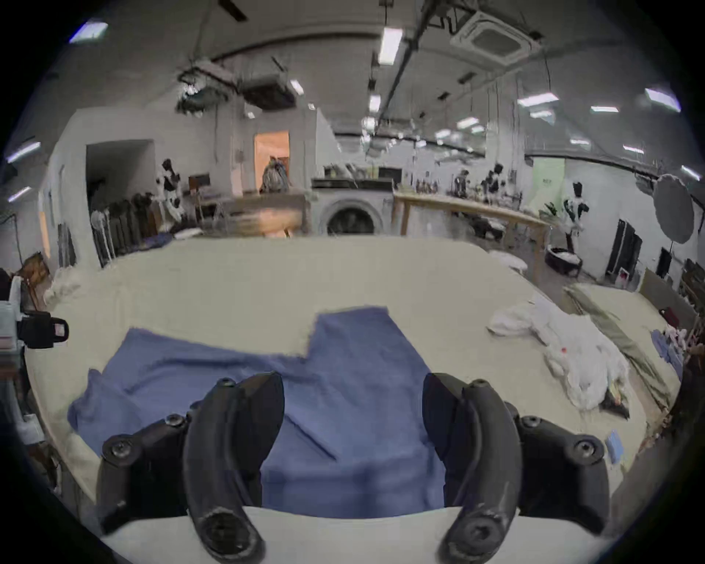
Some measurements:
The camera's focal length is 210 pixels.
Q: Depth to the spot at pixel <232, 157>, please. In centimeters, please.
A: 467.3
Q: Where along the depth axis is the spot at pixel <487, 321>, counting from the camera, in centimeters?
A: 41.9
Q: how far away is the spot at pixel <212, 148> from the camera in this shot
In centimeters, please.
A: 438.5
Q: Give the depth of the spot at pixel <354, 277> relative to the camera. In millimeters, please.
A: 601
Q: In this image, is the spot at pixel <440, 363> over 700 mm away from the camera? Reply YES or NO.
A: NO.
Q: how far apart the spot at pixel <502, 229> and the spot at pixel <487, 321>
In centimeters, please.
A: 414.2
